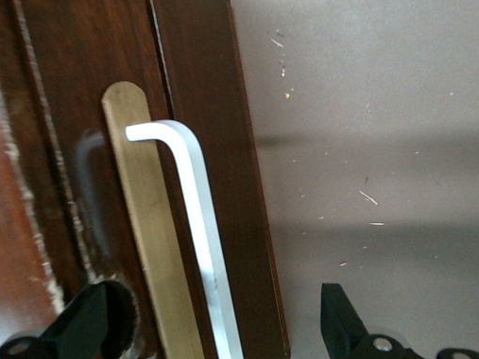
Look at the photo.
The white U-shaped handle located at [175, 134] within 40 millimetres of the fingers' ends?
No.
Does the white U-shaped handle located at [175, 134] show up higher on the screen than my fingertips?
Yes.
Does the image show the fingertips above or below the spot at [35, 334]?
Above.
